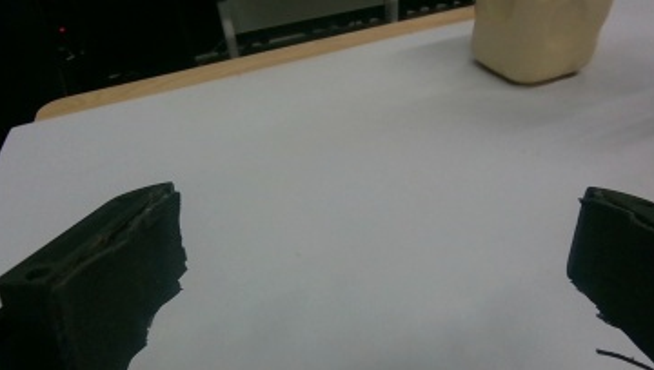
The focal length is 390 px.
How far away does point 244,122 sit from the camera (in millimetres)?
315

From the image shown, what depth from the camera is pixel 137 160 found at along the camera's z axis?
28.4 cm

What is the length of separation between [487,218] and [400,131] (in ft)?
0.326

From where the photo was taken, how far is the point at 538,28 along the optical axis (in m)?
0.288

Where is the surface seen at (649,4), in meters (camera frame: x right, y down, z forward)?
(0.386, -0.217, 0.458)

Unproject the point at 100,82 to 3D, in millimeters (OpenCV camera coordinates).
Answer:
(-926, -421, 1625)

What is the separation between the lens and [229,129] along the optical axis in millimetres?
307

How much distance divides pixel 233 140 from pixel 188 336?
0.518ft

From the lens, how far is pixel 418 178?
0.244 meters

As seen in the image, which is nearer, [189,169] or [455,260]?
[455,260]

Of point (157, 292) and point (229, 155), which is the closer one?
point (157, 292)

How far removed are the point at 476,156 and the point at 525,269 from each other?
9.2 centimetres

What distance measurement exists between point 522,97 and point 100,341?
1.081 ft

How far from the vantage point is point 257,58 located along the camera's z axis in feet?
1.538

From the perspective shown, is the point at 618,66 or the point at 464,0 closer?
the point at 618,66

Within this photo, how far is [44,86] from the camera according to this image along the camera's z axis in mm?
1071

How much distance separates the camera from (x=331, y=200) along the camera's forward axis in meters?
0.235

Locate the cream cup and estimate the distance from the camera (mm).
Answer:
(538, 17), 284 mm
